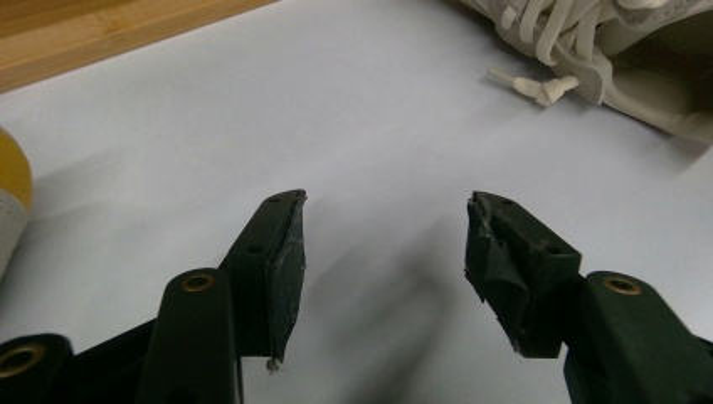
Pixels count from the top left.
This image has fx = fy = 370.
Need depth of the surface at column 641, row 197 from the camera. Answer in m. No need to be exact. 0.14 m
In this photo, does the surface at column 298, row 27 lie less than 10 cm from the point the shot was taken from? no
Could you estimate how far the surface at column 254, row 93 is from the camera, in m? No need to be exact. 0.16 m
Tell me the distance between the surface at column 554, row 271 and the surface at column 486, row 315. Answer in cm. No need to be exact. 5 cm
